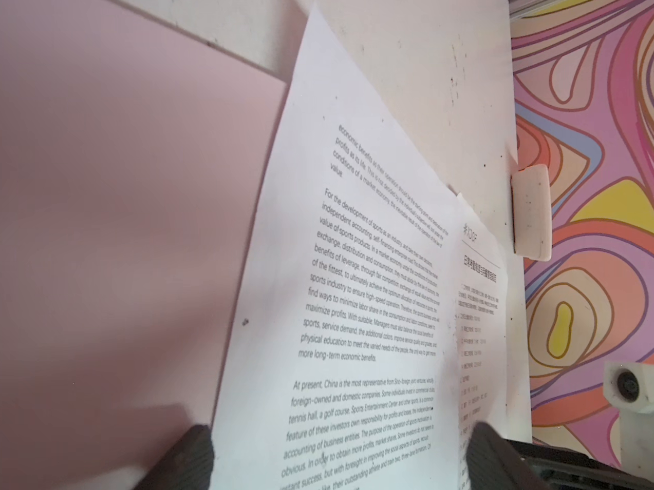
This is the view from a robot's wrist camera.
**closest to cam between point (191, 31) and point (373, 133)?
1: point (191, 31) 2: point (373, 133)**
1: point (191, 31)

**Which sits in front relative to the camera, point (202, 478) or point (472, 104)?
1: point (472, 104) 2: point (202, 478)**
2: point (202, 478)

**Let me know the depth of point (122, 357).
1: 83 mm 2: 120 mm**
1: 83 mm

**How far is point (251, 229) away from point (202, 478)?
1: 173 mm 2: 67 mm 3: 108 mm 4: 42 mm**
2: 67 mm

